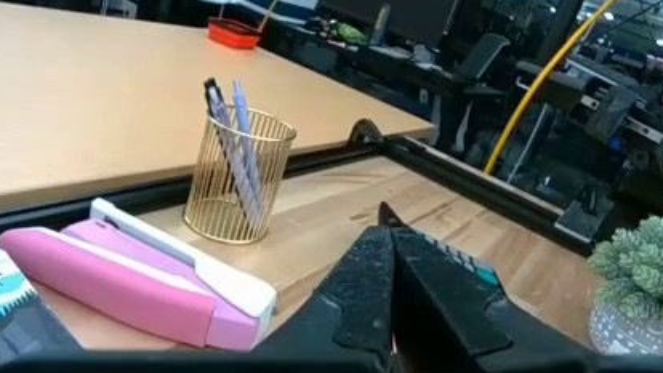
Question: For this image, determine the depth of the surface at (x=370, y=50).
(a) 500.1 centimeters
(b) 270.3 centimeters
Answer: (b)

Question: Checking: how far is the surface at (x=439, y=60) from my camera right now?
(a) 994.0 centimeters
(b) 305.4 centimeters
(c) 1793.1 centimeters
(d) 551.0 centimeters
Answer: (b)

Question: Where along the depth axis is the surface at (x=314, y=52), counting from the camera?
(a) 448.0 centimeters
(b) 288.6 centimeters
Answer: (b)

